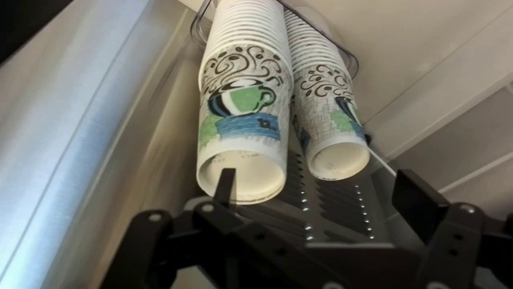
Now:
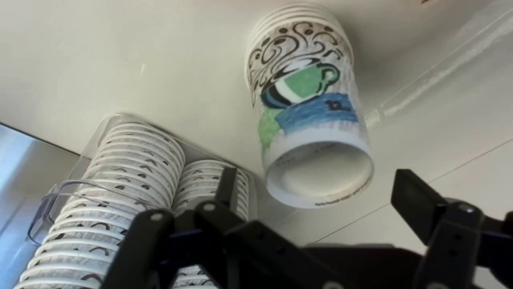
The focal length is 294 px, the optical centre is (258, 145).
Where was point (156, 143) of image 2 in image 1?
out of view
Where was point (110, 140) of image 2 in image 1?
out of view
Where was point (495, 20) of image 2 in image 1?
out of view
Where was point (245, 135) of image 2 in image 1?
out of view
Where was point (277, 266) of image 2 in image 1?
on the gripper
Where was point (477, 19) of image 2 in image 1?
out of view
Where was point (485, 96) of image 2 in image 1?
out of view
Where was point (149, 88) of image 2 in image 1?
out of view
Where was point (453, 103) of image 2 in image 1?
out of view
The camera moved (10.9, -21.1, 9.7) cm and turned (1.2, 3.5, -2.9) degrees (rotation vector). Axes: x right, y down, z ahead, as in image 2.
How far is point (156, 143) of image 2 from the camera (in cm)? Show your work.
Same point in image 1: out of view, so can't triangulate
Estimated depth ≈ 29.9 cm
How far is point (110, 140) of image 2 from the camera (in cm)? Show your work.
Same point in image 1: out of view, so can't triangulate
Estimated depth ≈ 28.4 cm
